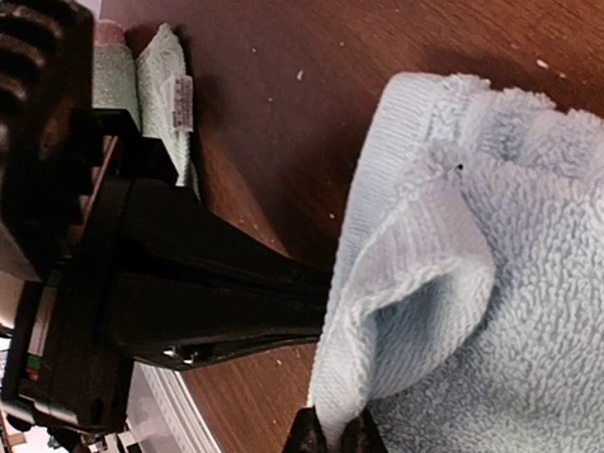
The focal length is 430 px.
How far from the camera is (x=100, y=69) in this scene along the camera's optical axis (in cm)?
24.8

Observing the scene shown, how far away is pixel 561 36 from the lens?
75 millimetres

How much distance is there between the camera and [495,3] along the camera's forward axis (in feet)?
0.280

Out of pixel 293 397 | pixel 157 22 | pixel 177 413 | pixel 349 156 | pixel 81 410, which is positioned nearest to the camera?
pixel 81 410

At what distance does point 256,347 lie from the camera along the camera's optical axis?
0.141m

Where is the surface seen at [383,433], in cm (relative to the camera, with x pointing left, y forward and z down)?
(-1.9, 9.5, 5.0)

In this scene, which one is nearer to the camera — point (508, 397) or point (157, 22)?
point (508, 397)

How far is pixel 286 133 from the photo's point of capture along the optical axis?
0.162 metres

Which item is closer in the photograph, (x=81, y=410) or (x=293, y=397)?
(x=81, y=410)

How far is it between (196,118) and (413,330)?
0.592 feet

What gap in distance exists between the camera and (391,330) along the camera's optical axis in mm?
88

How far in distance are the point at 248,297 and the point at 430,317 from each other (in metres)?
0.051

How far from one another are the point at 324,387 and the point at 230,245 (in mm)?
49

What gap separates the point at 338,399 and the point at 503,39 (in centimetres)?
8.9

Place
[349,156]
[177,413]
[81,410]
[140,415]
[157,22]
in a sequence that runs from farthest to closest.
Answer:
1. [140,415]
2. [177,413]
3. [157,22]
4. [349,156]
5. [81,410]

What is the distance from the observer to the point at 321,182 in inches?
5.90

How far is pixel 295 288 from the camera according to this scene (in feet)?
0.394

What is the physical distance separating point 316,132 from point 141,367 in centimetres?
42.5

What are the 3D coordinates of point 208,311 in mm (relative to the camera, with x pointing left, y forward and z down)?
(25, 111, 22)

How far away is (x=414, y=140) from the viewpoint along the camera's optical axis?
0.097 metres

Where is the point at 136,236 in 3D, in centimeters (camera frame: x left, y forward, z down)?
(4.5, 11.1, 0.3)

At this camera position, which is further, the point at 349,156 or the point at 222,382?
the point at 222,382

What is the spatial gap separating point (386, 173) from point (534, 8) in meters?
0.054
